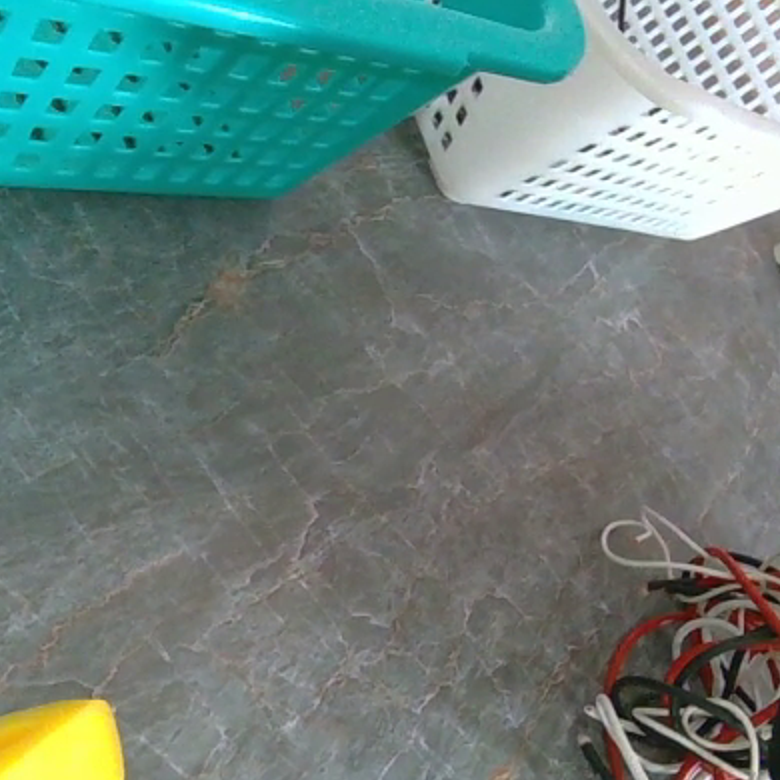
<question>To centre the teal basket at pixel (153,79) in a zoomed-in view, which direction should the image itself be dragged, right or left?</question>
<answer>right</answer>
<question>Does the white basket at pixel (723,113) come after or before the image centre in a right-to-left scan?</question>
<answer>before</answer>
